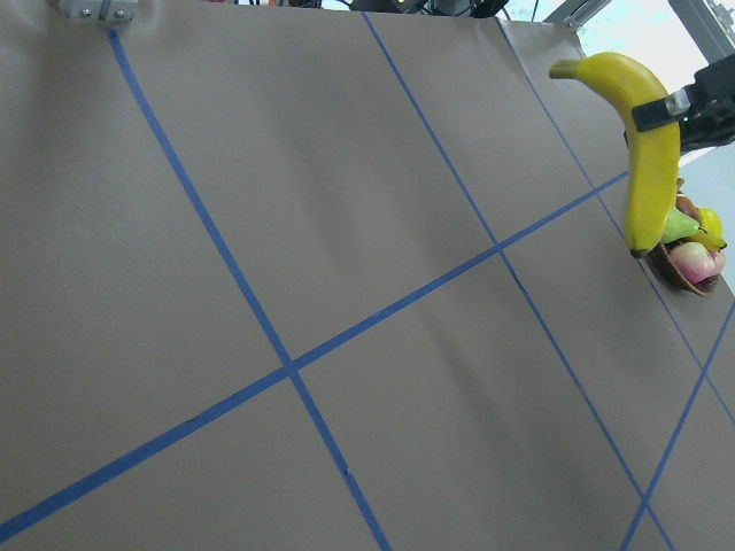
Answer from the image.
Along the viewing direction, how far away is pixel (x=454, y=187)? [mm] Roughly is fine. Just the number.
806

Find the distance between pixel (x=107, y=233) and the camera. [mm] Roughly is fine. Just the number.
443

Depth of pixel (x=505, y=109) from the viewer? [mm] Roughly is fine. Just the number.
1033

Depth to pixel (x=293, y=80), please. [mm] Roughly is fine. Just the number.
670

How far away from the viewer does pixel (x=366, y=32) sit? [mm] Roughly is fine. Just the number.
825

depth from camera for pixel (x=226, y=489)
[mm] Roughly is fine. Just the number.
421

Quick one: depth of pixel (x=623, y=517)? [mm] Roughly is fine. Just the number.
731

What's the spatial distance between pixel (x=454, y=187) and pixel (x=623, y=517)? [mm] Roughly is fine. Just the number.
521

